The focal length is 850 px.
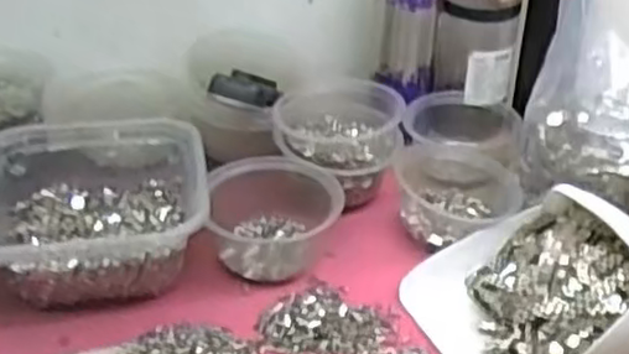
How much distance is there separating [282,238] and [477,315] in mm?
177

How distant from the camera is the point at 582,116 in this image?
713 mm

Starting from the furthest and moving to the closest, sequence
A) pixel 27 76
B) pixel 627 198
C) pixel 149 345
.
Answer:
1. pixel 27 76
2. pixel 627 198
3. pixel 149 345

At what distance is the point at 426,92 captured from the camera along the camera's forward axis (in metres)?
0.858

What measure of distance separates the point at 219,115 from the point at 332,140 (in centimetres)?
11.0

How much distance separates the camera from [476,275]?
2.208 feet

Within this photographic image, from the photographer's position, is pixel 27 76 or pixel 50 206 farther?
pixel 27 76

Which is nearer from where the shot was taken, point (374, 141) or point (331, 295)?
point (331, 295)

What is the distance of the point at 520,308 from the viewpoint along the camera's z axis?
2.022ft

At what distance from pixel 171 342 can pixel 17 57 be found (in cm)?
35.4

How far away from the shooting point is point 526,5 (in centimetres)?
84.3

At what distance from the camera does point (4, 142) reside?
74.5cm

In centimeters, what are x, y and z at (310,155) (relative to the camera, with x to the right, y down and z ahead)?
(-0.3, -1.8, 72.9)

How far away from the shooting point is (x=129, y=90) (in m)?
0.827

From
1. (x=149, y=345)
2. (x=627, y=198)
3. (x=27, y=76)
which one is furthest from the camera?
(x=27, y=76)

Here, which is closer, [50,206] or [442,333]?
[442,333]

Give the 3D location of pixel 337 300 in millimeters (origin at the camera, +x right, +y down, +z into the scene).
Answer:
(18, 95, 654)

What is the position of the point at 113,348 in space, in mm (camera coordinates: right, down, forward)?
(-141, 122, 617)

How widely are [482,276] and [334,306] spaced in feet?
0.403

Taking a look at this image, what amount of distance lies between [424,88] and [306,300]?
0.302 m

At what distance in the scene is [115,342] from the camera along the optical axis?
2.072 ft

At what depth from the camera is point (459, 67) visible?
88.1 centimetres

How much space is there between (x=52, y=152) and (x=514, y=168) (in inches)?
15.67
